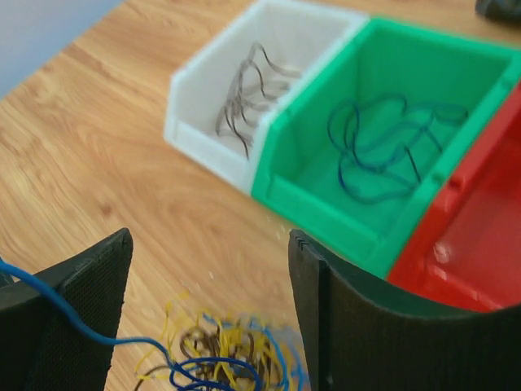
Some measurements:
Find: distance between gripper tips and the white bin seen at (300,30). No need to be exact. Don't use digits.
Eleven inches.

